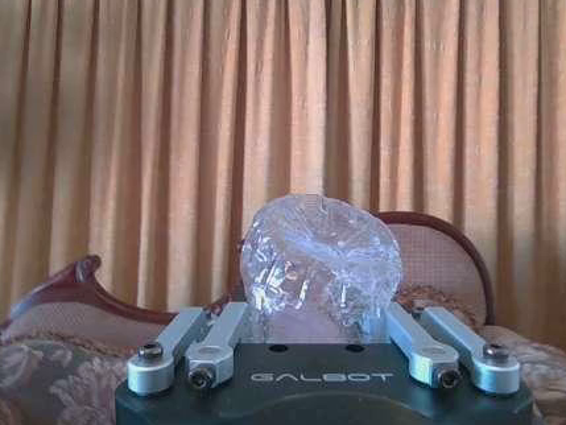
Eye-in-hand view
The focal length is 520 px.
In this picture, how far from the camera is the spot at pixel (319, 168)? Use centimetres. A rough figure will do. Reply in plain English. Close to 222 centimeters.
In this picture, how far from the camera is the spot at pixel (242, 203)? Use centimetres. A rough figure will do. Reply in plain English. Close to 232 centimeters.
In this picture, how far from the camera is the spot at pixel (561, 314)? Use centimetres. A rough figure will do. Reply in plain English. Close to 222 centimeters.
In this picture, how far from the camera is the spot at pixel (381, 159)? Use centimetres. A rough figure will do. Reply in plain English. Close to 231 centimeters.
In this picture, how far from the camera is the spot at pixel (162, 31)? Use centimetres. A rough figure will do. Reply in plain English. Close to 233 centimeters.
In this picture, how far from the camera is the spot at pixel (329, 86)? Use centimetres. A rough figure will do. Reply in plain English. Close to 227 centimeters.
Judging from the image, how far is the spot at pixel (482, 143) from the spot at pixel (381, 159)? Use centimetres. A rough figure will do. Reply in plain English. I'd say 44 centimeters.
